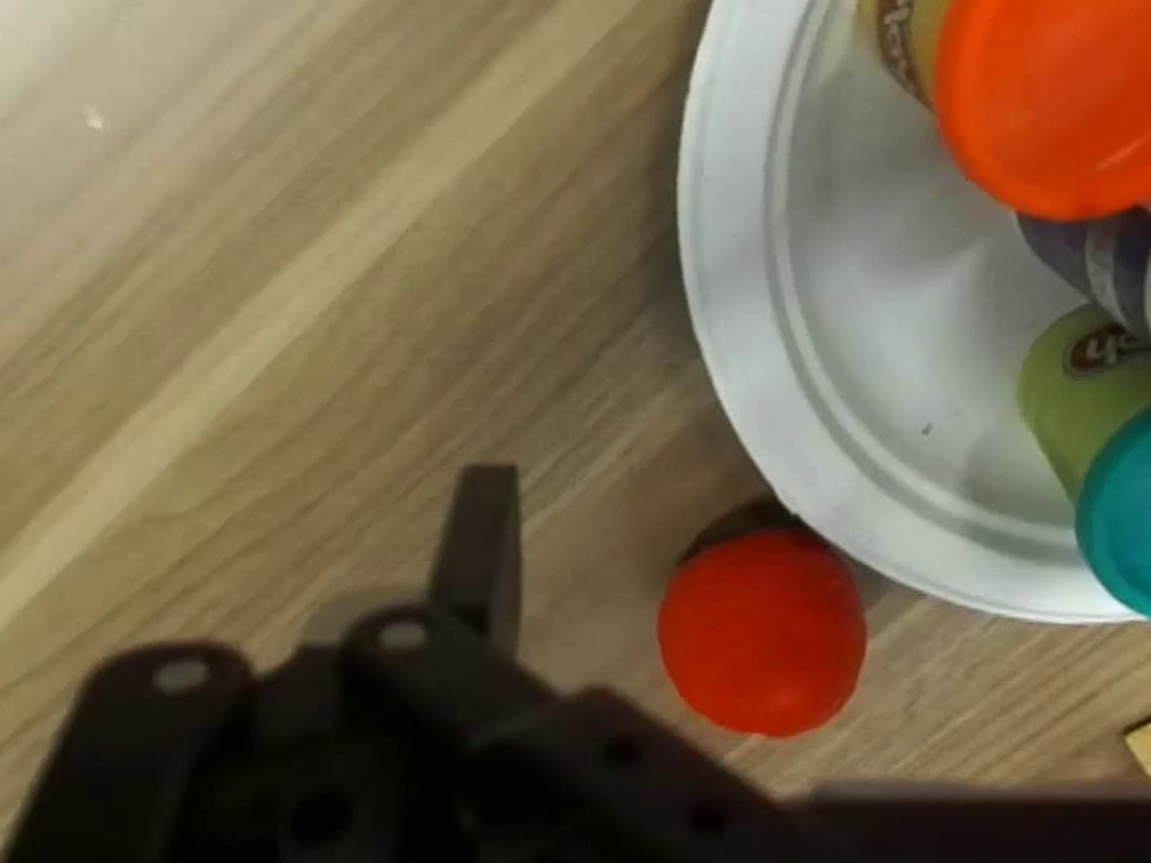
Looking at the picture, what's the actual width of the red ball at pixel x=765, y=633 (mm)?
45 millimetres.
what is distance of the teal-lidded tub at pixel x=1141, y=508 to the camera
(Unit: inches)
9.0 inches.
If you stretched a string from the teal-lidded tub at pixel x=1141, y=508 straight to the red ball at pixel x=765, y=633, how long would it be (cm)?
7.5 centimetres.
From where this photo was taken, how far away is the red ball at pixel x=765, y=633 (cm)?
24.8 centimetres.
